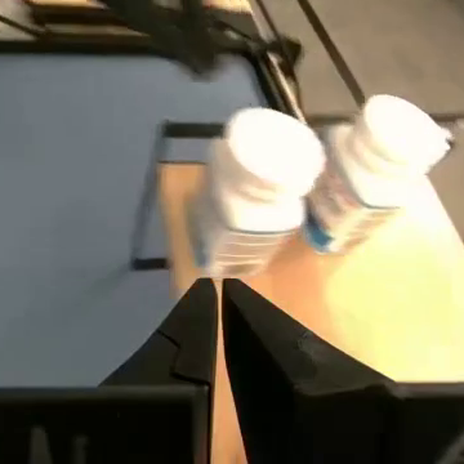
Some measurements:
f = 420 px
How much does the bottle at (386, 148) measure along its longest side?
0.088 m.

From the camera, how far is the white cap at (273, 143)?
0.167 m.

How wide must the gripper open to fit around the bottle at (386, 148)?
0.047 m.

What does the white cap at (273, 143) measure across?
0.041 m.

